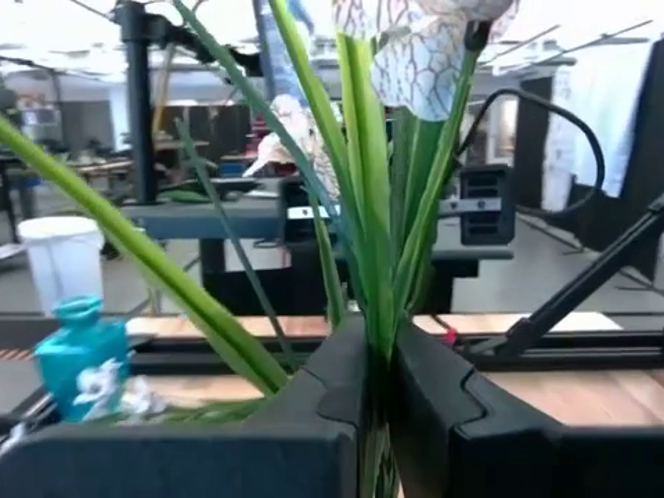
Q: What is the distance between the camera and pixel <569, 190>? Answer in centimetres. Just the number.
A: 374
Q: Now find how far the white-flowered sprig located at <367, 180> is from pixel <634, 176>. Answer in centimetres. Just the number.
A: 386
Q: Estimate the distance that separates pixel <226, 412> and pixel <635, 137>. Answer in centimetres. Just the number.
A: 375
